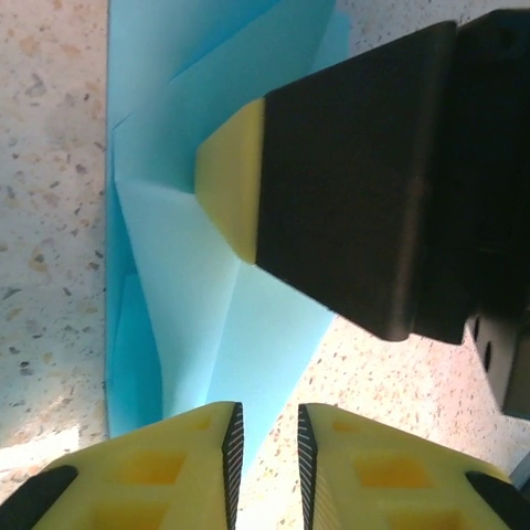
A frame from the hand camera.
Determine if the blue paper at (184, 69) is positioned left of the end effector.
yes
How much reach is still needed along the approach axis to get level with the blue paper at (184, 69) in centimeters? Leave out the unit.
6.4
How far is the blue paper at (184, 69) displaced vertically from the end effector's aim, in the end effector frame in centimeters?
up 6.7
